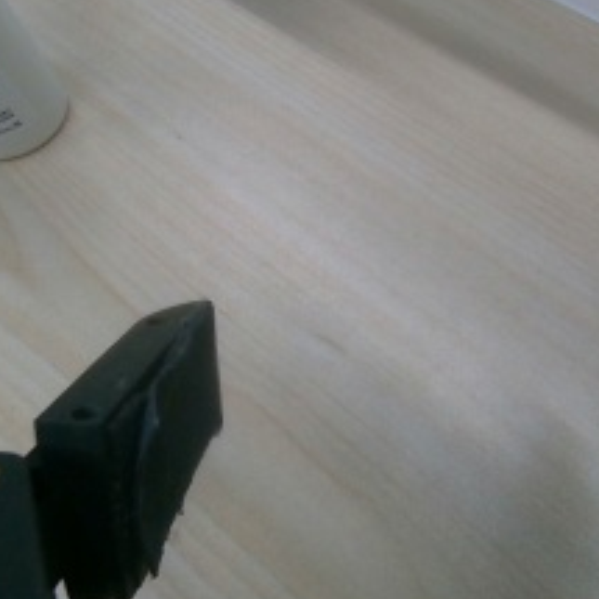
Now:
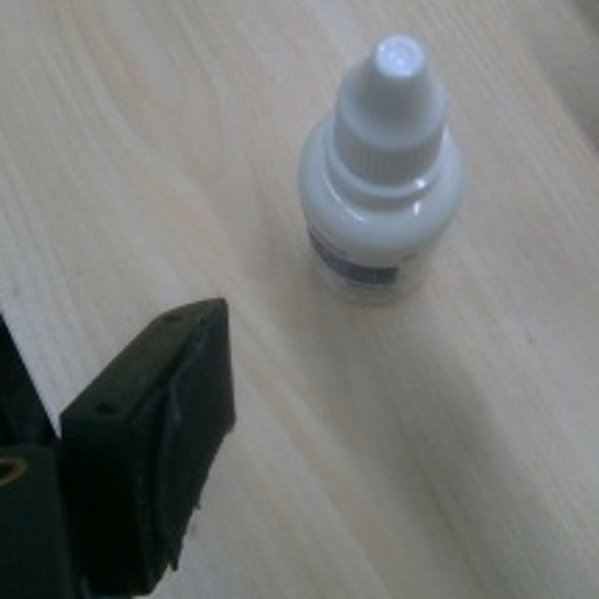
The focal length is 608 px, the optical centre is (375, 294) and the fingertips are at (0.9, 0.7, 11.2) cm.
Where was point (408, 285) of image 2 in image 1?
[44, 125]
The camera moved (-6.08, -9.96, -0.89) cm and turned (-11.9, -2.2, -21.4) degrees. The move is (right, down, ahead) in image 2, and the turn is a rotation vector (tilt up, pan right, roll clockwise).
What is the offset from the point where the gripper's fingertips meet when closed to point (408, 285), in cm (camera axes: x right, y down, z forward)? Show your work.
Match in image 1: (44, 125)
Lens distortion: small
Corrected for the turn = (44, 125) rotated by (11.9, 2.2, 21.4) degrees = (156, -134)
Parallax in y = -134 − 285 = -419 px
Pixels from centre = -134 − 294 = -428 px
Depth = (focal length × move down − pixels from centre × move ahead) / parallax = (608 × (-9.96) − (-428) × (-0.89)) / (-419) = (-6055.68 − 380.92) / (-419) = -6436.6 / (-419) = 15.4 cm
Right of the camera = (x − centre x) × depth / focal length = (408 − 375) × 15.4 / 608 = 0.8 cm
Down from the camera = (y − centre y) × depth / focal length = (285 − 294) × 15.4 / 608 = -0.2 cm
Offset = (right, down, depth) − fingertips = (0.8, -0.2, 15.4) − (0.9, 0.7, 11.2) = (-0.1, -0.9, 4.2) cm
Between the fingers? no
